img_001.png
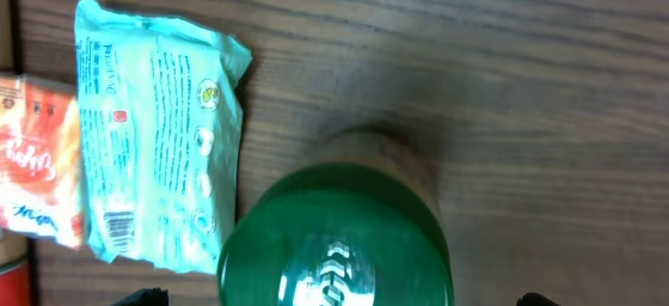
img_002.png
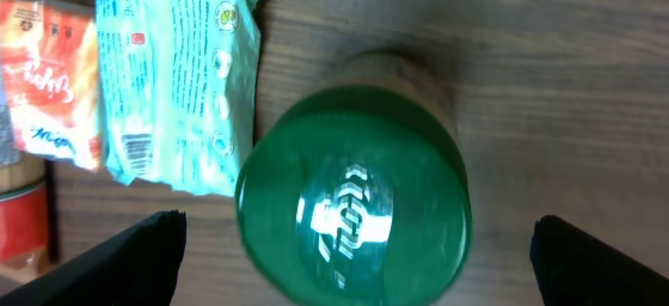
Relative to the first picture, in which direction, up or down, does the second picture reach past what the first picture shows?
down
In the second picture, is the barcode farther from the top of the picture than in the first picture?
no
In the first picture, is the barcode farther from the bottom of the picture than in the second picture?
no
